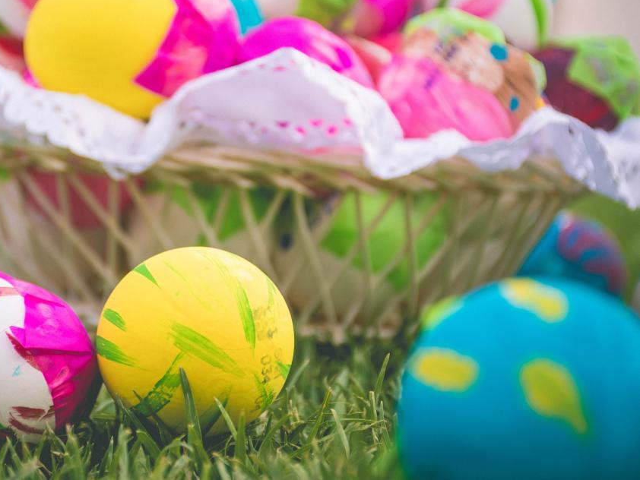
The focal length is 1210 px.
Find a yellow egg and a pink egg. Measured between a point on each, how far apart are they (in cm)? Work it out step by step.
Yellow egg: pixel (130, 32), depth ≈ 32.8 cm
Pink egg: pixel (305, 44), depth ≈ 33.2 cm
Gap in the image plane ≈ 4.8 cm
Depth gap = 33.2 - 32.8 = 0.4 cm
Total distance = √(gap in the image plane² + depth gap²) = √(4.8² + 0.4²) = 4.8 cm
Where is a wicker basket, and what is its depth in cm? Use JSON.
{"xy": [259, 206], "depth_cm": 34.4}
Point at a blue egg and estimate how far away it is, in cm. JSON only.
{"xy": [578, 254], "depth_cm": 38.8}
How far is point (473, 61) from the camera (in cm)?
34.2
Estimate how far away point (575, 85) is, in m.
0.374
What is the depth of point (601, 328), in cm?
22.6
